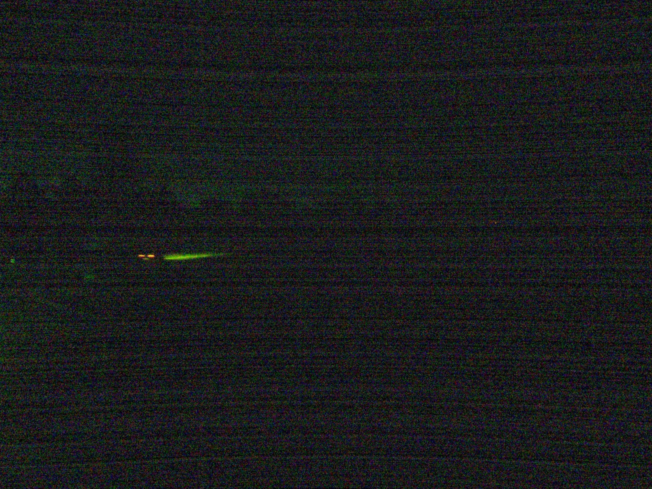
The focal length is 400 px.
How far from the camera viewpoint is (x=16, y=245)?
40983mm

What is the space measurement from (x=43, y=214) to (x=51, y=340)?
69.3m

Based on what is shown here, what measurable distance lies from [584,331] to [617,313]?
403cm

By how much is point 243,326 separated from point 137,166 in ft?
225

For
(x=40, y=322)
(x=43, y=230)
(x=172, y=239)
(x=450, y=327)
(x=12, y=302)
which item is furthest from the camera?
(x=172, y=239)

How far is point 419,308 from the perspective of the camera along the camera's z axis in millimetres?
10945

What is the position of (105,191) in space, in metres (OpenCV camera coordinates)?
(-35.29, -8.11, 64.46)

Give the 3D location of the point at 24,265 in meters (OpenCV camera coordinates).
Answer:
(-28.77, 1.91, 38.30)

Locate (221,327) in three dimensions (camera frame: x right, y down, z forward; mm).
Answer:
(-2112, 1624, 8071)

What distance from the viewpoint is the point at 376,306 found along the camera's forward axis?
11.4 metres

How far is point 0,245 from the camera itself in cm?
4020

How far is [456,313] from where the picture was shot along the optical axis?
10.1 metres

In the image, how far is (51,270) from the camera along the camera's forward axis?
35.3 meters

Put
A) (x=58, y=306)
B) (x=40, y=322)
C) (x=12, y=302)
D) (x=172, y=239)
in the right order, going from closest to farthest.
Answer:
1. (x=40, y=322)
2. (x=58, y=306)
3. (x=12, y=302)
4. (x=172, y=239)

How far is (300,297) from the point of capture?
540 inches

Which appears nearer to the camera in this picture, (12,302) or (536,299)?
(536,299)

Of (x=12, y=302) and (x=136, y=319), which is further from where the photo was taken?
(x=12, y=302)

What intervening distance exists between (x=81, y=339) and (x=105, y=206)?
6880cm

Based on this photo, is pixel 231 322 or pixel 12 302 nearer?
pixel 231 322

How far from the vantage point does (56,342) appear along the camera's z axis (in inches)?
280

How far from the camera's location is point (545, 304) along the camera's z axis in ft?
37.6

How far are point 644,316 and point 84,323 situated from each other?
1324 cm

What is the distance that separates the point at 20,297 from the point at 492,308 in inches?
660
